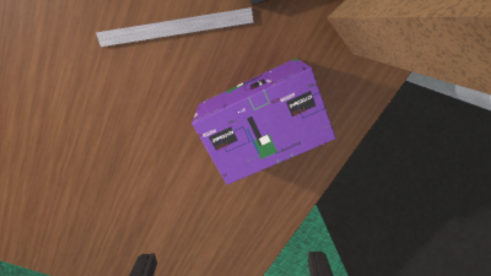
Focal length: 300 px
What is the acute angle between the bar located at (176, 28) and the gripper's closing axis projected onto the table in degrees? 7°
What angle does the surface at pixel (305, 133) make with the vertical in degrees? 90°
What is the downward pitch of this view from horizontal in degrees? 69°
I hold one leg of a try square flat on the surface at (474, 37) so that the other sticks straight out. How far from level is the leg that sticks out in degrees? 0°
